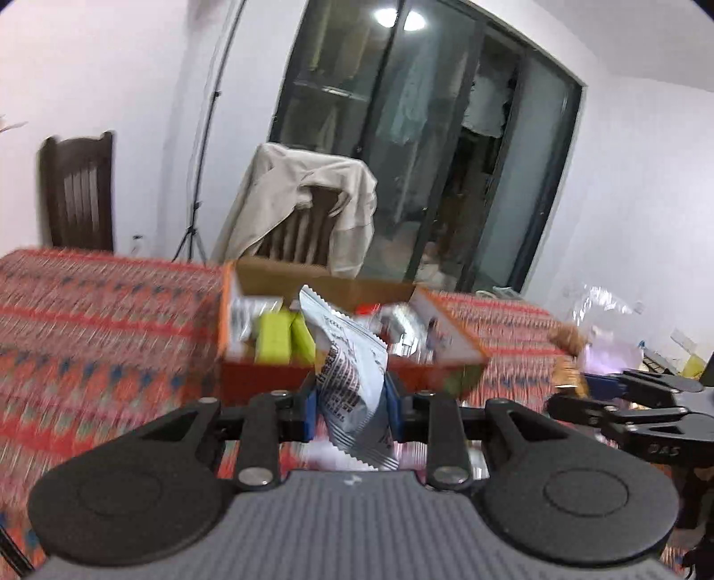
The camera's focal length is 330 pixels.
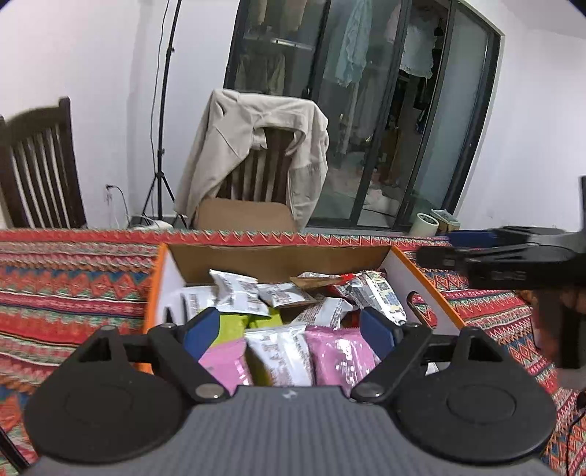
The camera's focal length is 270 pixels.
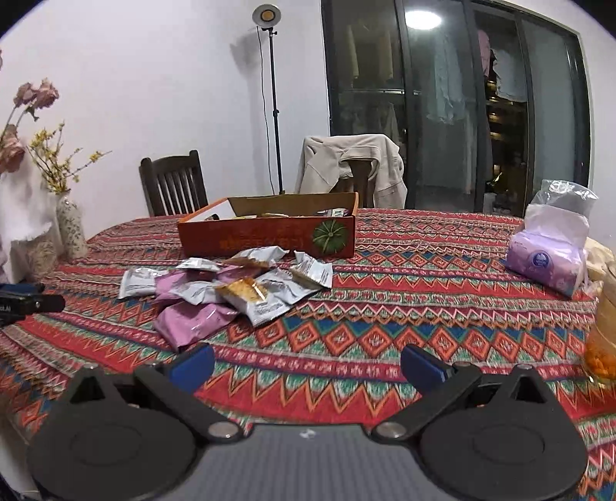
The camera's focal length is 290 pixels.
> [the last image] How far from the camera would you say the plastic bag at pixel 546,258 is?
Around 32.0 centimeters.
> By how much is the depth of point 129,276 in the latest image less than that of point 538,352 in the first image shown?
22.8 centimeters.
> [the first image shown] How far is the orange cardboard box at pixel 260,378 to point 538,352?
Around 57.1 centimeters.
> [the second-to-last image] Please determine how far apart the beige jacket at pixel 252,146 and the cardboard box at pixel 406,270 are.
Around 85.2 centimeters.
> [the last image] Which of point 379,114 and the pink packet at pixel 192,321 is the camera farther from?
Point 379,114.
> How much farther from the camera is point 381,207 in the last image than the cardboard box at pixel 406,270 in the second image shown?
99.3 centimeters.
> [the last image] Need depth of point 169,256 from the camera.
Around 53.7 centimeters.
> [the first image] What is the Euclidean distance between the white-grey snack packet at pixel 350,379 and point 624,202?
Around 313.3 centimeters.
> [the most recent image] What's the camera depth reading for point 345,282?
Around 39.3 centimeters.
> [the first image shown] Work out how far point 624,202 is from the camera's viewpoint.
Around 206.8 centimeters.
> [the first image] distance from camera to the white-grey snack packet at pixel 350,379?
Around 12.6 centimeters.
